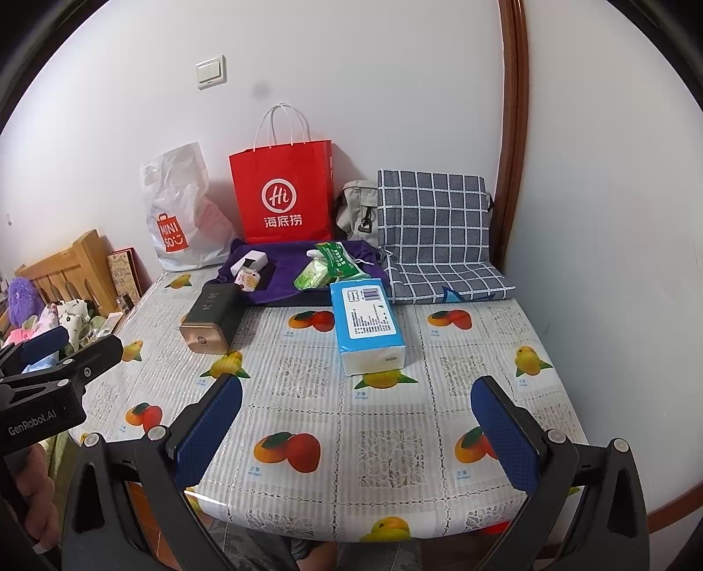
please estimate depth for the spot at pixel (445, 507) approximately 8.6 in
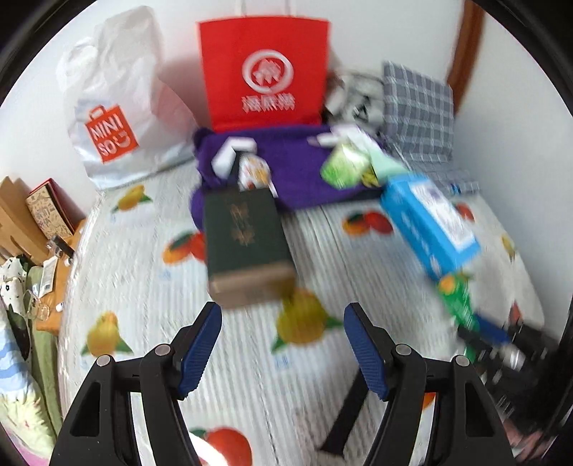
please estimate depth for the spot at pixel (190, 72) approximately 12.6 in
